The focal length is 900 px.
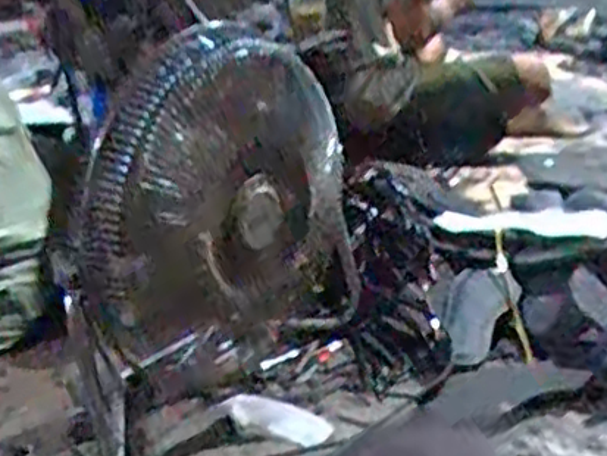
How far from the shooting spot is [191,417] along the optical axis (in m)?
1.083

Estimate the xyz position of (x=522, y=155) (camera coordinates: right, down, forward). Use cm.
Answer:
(46.8, -15.5, 196.7)

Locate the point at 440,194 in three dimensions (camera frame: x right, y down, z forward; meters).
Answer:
(0.260, -0.063, 1.739)

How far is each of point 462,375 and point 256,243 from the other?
1.042 feet

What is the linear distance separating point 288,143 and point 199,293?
22.2cm

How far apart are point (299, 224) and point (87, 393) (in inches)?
13.28

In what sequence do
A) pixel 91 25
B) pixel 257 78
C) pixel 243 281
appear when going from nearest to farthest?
pixel 257 78, pixel 243 281, pixel 91 25

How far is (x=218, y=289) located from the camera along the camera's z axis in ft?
3.747

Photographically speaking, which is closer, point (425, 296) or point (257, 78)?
point (257, 78)

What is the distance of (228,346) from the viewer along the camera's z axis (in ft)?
3.920

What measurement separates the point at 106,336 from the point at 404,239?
1.558ft

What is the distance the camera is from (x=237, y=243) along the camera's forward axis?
1.109 meters

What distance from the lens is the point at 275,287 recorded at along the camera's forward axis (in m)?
1.171

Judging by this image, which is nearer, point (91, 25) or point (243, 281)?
point (243, 281)

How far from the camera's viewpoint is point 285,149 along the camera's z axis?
42.76 inches

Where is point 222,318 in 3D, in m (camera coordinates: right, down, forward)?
(-0.105, 0.118, 1.165)

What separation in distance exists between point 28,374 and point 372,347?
0.450 metres

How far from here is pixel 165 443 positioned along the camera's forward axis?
1.041m

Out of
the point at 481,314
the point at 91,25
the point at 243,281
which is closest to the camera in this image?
the point at 243,281

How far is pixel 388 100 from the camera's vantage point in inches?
75.07

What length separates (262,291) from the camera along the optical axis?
3.827 ft

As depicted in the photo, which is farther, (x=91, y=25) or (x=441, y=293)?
(x=91, y=25)

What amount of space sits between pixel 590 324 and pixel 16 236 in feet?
2.534
